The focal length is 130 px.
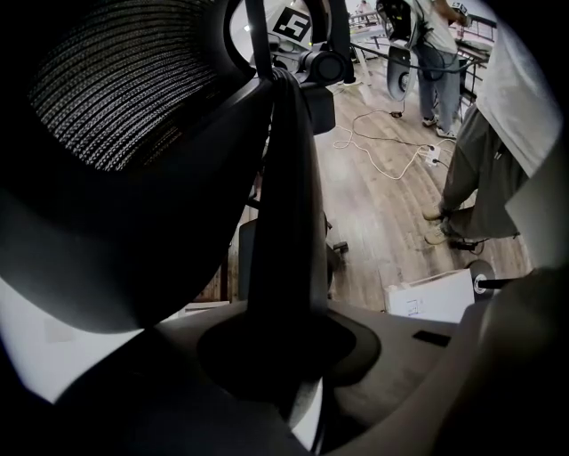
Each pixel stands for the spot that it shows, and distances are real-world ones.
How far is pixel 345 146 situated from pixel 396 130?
1.904 feet

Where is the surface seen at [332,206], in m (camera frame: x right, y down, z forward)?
(0.405, -0.193, 1.142)

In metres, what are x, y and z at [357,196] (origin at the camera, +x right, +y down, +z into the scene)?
(0.603, -0.266, 1.036)

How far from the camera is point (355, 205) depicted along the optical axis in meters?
1.029

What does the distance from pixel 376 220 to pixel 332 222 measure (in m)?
0.355

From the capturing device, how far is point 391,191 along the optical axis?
886mm

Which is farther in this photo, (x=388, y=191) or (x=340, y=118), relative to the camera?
(x=340, y=118)

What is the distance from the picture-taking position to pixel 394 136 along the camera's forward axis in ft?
3.140

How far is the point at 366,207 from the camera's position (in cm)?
96.8

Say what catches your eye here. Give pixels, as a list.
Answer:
- mesh headrest (116, 97)
- person (435, 53)

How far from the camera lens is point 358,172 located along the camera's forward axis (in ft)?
3.569

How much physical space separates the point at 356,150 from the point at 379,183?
46.2 cm

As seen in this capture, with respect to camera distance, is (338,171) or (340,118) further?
(340,118)

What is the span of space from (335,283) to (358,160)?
1.126 m

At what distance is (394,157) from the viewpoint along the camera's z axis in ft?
3.039

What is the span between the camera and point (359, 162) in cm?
110.7

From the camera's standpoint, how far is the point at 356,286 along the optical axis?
0.850 metres

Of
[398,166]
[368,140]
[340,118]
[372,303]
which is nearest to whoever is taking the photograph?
[372,303]
